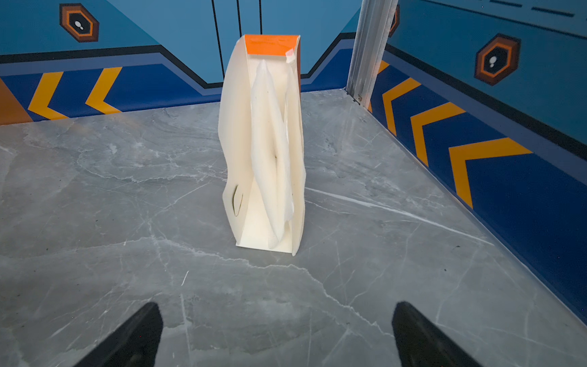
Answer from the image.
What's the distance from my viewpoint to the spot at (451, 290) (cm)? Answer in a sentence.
The distance from the camera to the spot at (451, 290) is 19.1 centimeters.
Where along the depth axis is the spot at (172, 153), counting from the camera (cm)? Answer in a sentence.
In this image, the depth of the spot at (172, 153) is roughly 29.2 centimeters.
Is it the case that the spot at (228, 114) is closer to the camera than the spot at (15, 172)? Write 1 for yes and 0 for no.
1
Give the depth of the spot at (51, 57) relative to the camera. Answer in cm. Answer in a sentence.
In this image, the depth of the spot at (51, 57) is roughly 31.7 centimeters.
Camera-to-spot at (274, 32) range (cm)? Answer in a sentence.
The spot at (274, 32) is at a depth of 39.1 centimeters.
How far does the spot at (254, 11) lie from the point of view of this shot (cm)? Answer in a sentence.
The spot at (254, 11) appears at a camera distance of 36.4 centimeters.
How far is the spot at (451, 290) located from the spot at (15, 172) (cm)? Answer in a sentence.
The 3D distance between the spot at (451, 290) and the spot at (15, 172) comes to 47.4 centimeters.
